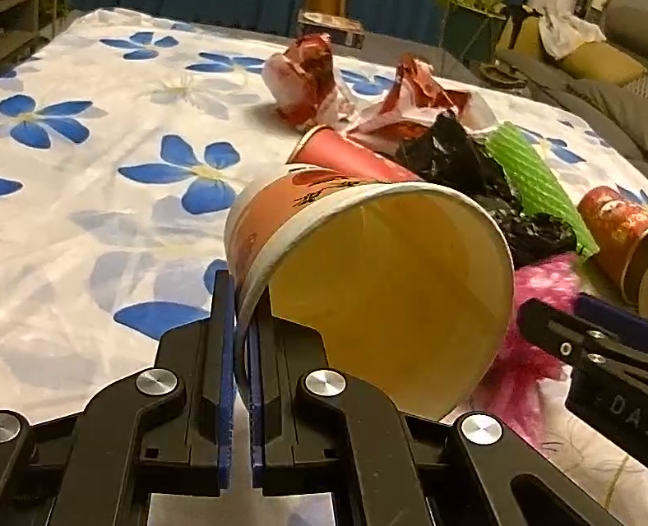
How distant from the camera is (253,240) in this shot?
4.47 inches

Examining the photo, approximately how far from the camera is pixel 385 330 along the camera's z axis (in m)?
0.156

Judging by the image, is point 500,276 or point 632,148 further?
point 632,148

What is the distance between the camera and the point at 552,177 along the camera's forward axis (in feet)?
1.136

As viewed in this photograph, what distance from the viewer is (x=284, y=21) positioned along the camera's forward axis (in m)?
3.060

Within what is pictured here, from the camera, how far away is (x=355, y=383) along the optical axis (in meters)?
0.085

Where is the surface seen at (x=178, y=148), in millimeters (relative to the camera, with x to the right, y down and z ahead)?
(-109, -86, 359)

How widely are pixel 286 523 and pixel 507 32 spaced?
2930 mm

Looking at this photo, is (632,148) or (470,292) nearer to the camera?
(470,292)

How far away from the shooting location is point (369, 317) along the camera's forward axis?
16.1 cm

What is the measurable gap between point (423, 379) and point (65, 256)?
0.197m

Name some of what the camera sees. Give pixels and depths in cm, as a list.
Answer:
- orange-and-white paper cup [371,273]: 16.4 cm

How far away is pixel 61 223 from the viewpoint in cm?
26.0

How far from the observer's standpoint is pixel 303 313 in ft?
0.543

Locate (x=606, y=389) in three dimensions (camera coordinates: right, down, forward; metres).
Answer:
(0.085, 0.042, 0.130)

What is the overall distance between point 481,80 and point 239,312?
1131mm

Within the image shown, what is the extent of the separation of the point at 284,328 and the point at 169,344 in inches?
0.93

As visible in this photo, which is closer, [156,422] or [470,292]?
[156,422]
